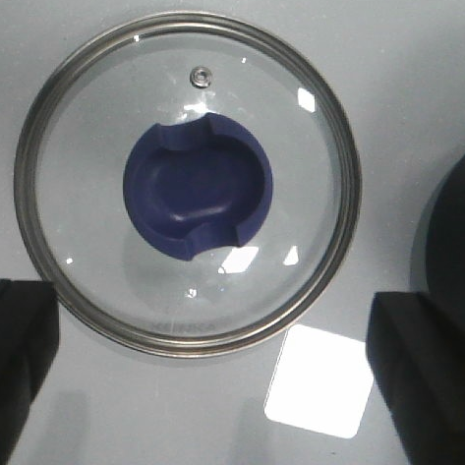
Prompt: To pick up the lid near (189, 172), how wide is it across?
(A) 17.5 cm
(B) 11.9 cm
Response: A

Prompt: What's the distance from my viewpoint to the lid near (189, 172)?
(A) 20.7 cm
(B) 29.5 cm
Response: A

